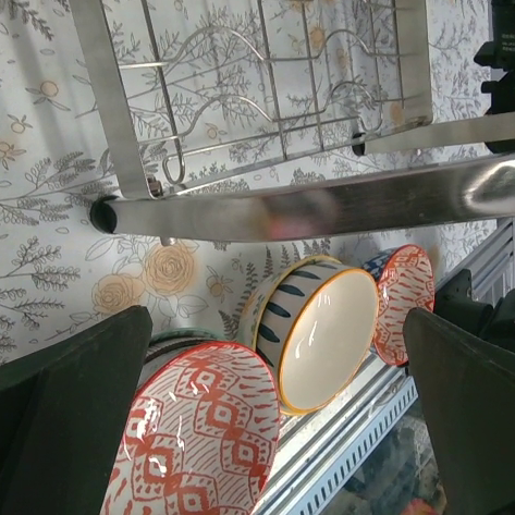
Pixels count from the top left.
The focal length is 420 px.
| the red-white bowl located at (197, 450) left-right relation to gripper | left |
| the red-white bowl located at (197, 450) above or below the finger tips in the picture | below |
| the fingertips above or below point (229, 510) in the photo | above |
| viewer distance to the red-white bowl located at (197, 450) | 10.4 in |
